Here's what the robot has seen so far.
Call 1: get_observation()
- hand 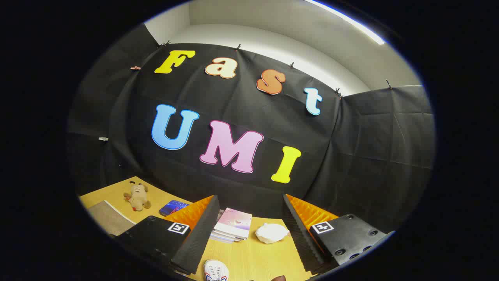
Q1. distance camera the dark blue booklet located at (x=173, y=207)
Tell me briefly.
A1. Maybe 0.515 m.

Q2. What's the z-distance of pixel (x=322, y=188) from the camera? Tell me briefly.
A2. That's 0.910 m.

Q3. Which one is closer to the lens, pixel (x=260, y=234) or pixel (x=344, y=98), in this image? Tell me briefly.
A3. It's pixel (x=260, y=234).

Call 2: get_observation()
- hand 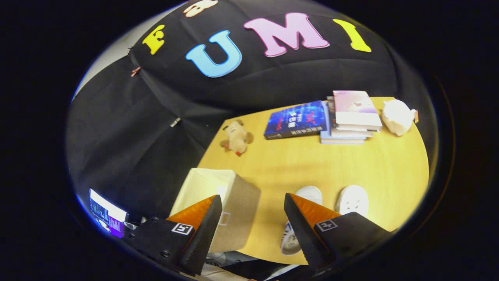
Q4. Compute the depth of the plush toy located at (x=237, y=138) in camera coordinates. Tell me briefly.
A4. About 0.595 m.

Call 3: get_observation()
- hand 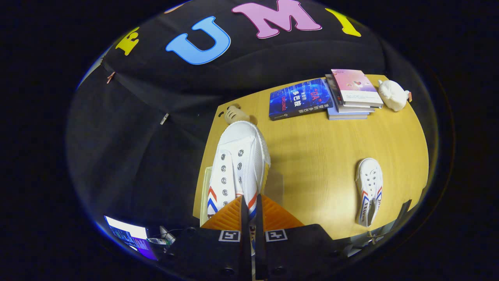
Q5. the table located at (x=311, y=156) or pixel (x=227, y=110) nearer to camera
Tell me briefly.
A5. The table located at (x=311, y=156) is the nearer one.

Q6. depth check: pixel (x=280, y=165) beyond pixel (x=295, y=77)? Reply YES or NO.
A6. NO

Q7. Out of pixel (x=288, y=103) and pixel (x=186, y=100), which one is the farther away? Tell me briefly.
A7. Probably pixel (x=186, y=100).

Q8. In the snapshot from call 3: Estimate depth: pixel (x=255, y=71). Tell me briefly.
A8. The depth is 0.607 m.

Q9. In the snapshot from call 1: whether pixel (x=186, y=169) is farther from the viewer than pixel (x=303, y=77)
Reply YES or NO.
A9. NO

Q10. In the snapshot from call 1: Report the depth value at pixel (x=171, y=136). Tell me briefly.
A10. Maybe 0.752 m.

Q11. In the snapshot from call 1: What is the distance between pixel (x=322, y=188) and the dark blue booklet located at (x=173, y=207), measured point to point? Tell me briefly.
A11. Looks like 1.092 m.

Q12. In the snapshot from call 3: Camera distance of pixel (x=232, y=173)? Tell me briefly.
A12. 0.158 m.

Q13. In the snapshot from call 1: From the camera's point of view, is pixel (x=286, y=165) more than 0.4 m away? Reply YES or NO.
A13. YES

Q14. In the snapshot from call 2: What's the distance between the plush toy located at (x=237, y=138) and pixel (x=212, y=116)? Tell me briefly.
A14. Estimated: 0.546 m.

